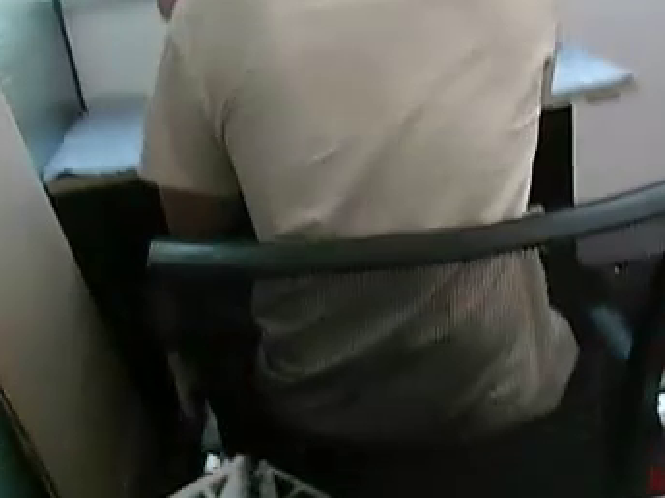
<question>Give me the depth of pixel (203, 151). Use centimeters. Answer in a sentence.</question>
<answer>I'd say 88.5 centimeters.</answer>
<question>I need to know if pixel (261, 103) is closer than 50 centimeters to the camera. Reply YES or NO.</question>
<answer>NO</answer>
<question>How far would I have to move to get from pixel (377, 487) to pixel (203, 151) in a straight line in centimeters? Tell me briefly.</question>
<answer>Around 38.9 centimeters, point to point.</answer>
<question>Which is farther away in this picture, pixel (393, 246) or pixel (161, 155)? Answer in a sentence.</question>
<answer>Pixel (161, 155), it's more distant.</answer>
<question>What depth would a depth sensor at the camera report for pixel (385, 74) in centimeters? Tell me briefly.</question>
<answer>Estimated at 81.8 centimeters.</answer>
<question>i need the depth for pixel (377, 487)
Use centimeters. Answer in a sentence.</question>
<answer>I'd estimate 89.6 centimeters.</answer>
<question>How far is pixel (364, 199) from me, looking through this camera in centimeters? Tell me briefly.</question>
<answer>Close to 83.7 centimeters.</answer>
